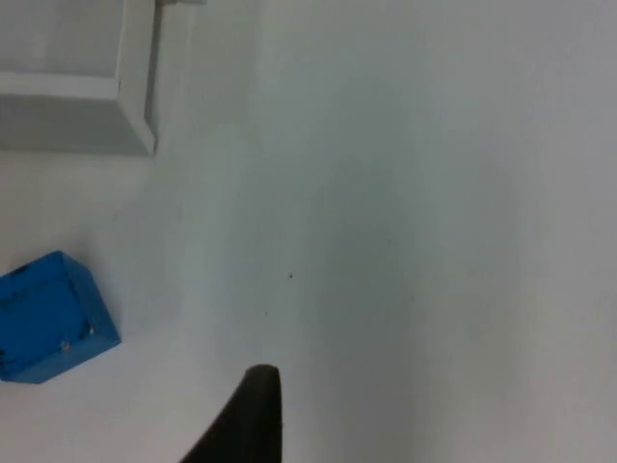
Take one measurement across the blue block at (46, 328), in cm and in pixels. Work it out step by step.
True size ≈ 6.1 cm
Opposite edges: (19, 268), (65, 369)
Apparent size = √((65 - 19)² + (369 - 268)²) = 111 px
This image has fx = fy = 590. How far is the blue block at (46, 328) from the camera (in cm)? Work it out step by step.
Distance = focal length · true size / apparent size = 590 · 6.1 / 111 = 32.4 cm
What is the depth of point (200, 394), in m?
0.337
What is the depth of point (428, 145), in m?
0.379
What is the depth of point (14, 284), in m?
0.301
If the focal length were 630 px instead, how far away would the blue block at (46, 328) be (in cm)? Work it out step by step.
Distance = focal length · true size / apparent size = 630 · 6.1 / 111 = 34.6 cm
